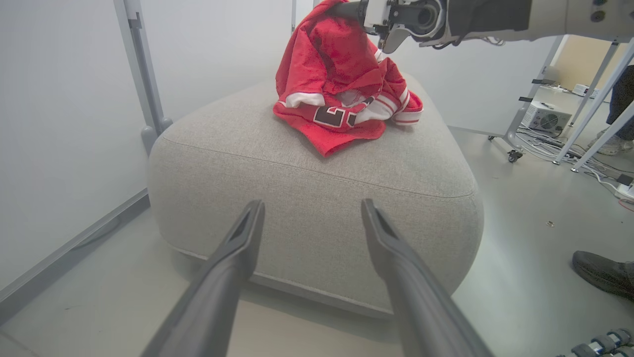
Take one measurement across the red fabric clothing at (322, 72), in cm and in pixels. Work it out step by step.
Physical size ≈ 19.5 cm
Endpoints: (293, 33), (372, 139)
Apparent size = √((372 − 293)² + (139 − 33)²) = 132 px
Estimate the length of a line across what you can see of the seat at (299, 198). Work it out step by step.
Physical size ≈ 51.1 cm
Endpoints: (151, 206), (479, 190)
Apparent size = √((479 − 151)² + (206 − 190)²) = 328 px
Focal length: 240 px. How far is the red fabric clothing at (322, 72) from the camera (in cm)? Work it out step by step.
Distance = focal length × physical size / apparent size = 240 × 19.5 / 132 = 35.5 cm
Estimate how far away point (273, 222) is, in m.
0.350
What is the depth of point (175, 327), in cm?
5.3
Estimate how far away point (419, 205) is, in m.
0.306
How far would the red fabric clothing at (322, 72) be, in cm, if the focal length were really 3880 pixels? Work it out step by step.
Distance = focal length × physical size / apparent size = 3880 × 19.5 / 132 = 573.2 cm
